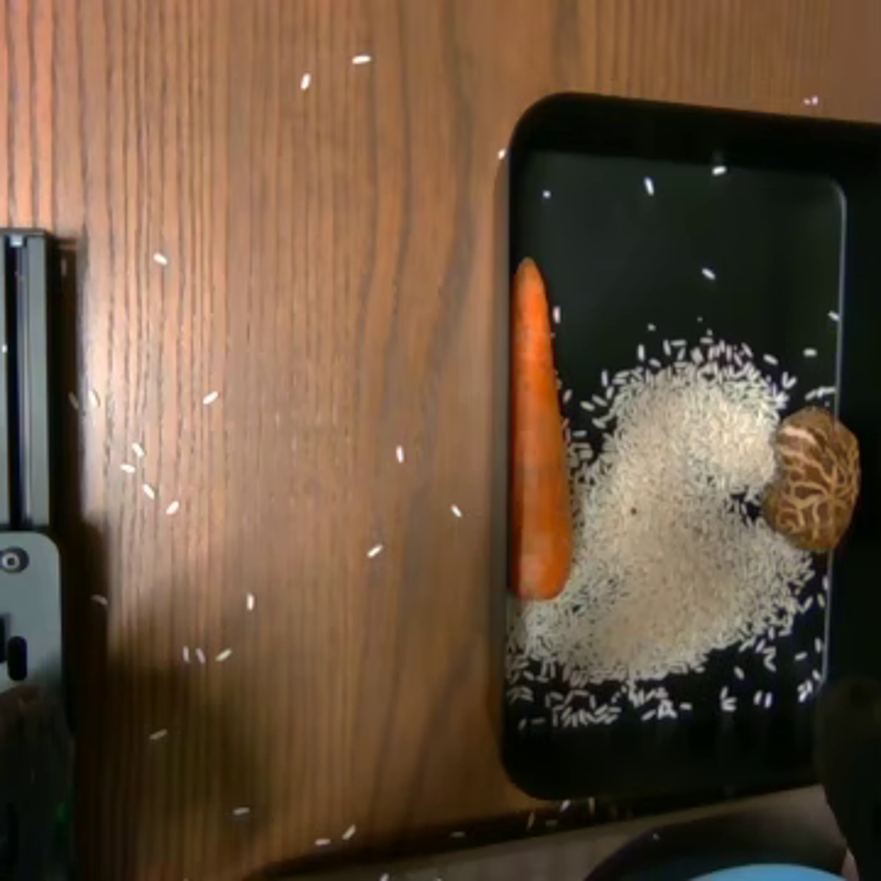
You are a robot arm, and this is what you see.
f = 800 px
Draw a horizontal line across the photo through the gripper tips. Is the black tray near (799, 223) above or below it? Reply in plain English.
The black tray near (799, 223) appears above the gripper tips in the photo.

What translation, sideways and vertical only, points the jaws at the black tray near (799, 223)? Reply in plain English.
16.0 cm right and 0.4 cm up to line up with the black tray near (799, 223).

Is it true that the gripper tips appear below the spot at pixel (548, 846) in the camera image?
No.

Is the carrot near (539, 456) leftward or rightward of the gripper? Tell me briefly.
Right, as far as I can tell.

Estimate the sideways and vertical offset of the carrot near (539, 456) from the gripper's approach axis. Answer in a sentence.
The sideways and vertical offset from the gripper's axis to the carrot near (539, 456) is 3.7 cm right and 7.0 cm down.

